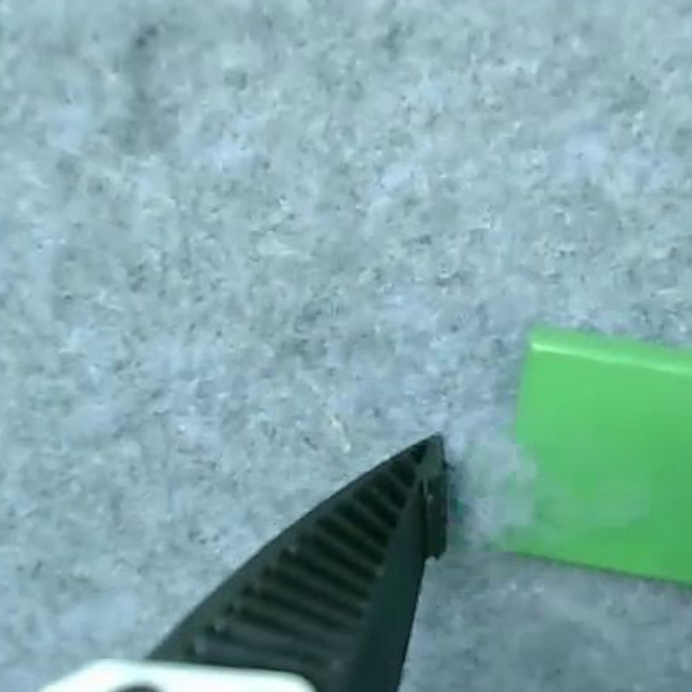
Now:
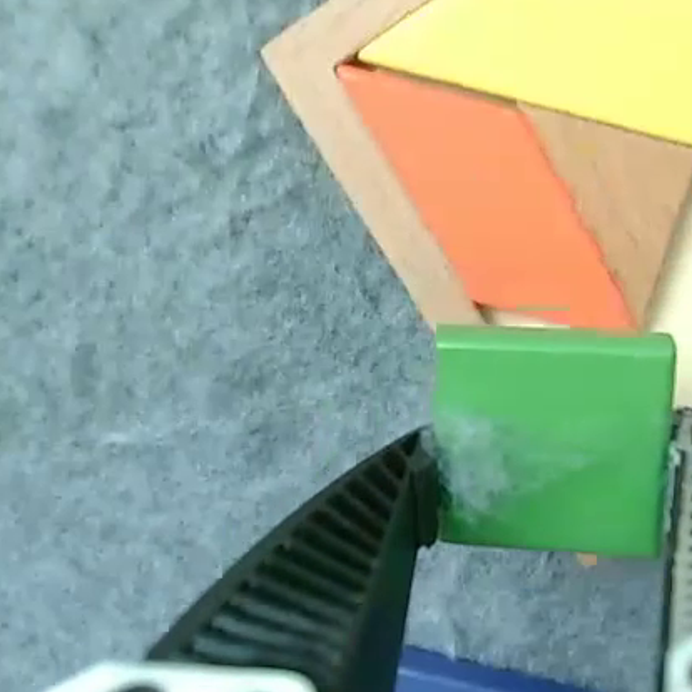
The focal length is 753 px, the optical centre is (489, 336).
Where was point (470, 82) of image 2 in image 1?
out of view
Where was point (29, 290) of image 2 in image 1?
out of view
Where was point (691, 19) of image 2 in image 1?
out of view
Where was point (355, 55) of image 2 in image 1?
out of view
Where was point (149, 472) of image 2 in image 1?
out of view
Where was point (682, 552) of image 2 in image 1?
on the gripper
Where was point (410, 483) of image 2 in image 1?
on the gripper
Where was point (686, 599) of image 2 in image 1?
on the gripper
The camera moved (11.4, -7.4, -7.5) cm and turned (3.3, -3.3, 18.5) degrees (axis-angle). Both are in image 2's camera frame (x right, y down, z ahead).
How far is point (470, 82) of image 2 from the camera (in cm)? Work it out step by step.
Same point in image 1: out of view, so can't triangulate
Depth by eye ≈ 13.6 cm
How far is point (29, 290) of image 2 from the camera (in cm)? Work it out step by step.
Same point in image 1: out of view, so can't triangulate
Depth by eye ≈ 16.3 cm
